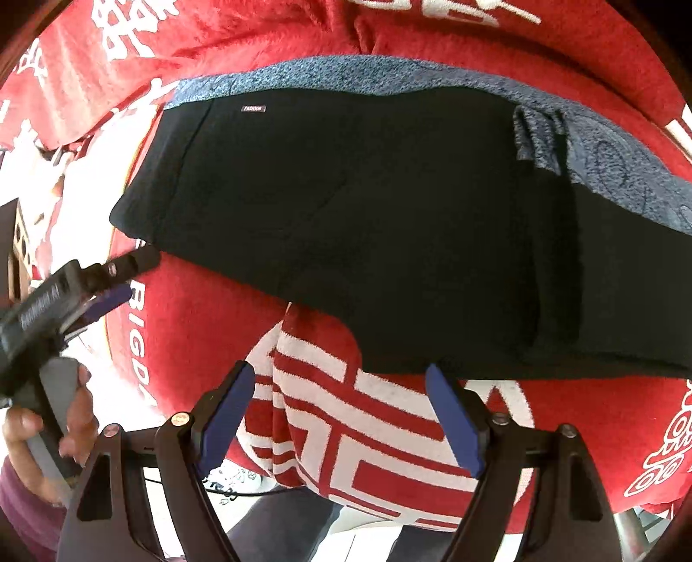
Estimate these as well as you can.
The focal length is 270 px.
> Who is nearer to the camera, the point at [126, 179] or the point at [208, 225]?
the point at [208, 225]
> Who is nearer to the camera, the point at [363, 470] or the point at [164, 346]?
the point at [363, 470]
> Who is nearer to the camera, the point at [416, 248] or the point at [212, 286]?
the point at [416, 248]
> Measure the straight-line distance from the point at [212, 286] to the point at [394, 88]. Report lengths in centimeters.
22.5 centimeters
